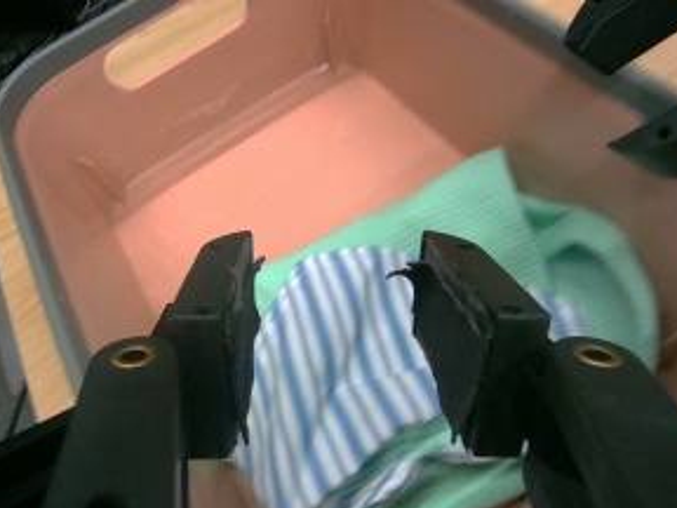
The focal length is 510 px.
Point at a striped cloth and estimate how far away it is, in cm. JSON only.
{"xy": [344, 389], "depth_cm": 18.9}
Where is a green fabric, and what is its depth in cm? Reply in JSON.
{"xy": [555, 243], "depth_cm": 20.2}
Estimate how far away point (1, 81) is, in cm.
159.6
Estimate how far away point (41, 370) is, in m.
0.260
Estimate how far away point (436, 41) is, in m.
0.227
